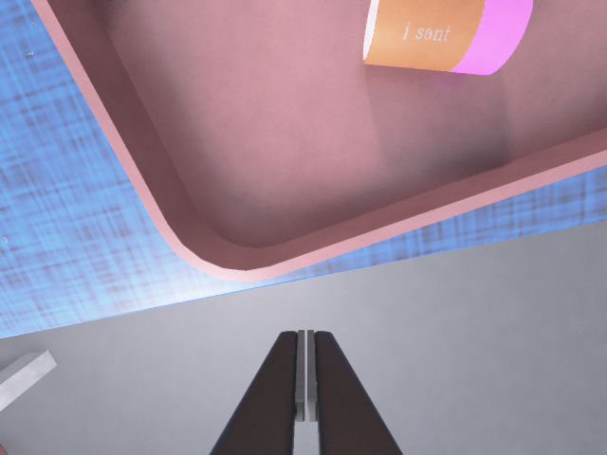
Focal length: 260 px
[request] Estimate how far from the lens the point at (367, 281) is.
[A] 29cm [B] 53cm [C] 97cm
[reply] [C]
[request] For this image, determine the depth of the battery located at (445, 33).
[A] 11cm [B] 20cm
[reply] [A]
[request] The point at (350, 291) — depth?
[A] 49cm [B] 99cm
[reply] [B]
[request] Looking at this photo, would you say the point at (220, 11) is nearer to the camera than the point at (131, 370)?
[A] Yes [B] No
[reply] [A]
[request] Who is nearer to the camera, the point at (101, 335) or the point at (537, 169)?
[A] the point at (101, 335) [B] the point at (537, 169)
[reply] [B]
